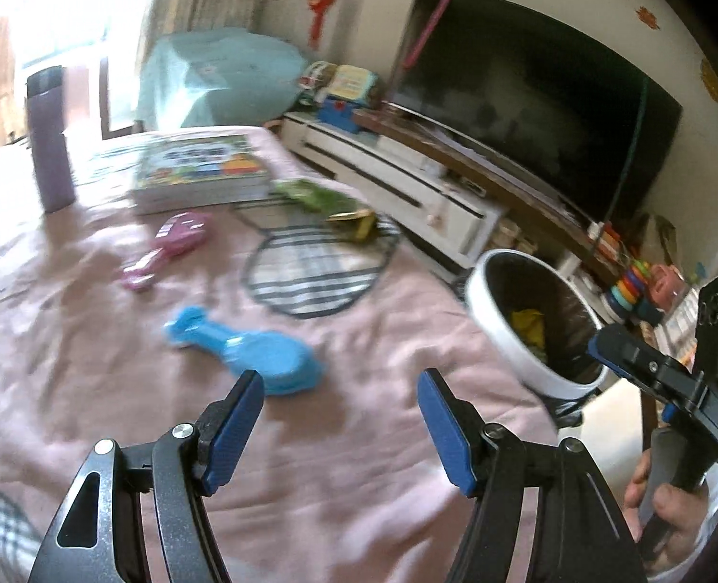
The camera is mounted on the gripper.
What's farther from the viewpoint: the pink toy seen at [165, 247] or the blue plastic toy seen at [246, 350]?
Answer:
the pink toy
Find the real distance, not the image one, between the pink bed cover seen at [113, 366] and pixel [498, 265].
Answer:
39.7 centimeters
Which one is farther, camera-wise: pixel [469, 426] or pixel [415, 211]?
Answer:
pixel [415, 211]
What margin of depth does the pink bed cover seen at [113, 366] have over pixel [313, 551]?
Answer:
3.4 centimeters
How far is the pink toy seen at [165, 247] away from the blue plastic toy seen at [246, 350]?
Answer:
13.0 centimeters
